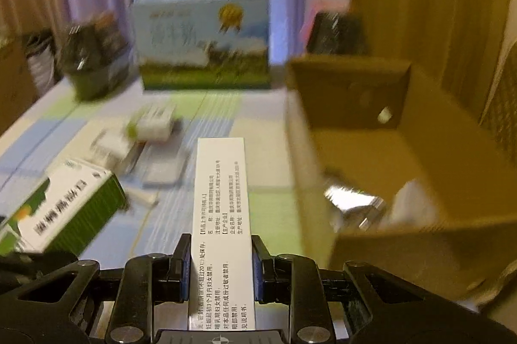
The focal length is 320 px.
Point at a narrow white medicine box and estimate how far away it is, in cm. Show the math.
Pixel: (220, 195)
Edges: (191, 234), (250, 233)
Size in the image = √((250 − 191)² + (234 − 233)²) = 59 px
Actual size ≈ 2.4 cm
Depth = focal length × actual size ÷ size in the image = 320 × 2.4 ÷ 59 = 13.0 cm
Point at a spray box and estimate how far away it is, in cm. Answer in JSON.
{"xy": [67, 207], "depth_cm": 19.2}
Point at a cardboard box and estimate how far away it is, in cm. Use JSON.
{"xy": [412, 250], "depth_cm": 19.5}
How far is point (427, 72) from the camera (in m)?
0.708
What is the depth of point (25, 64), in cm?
128.3
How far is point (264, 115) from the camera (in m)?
0.568
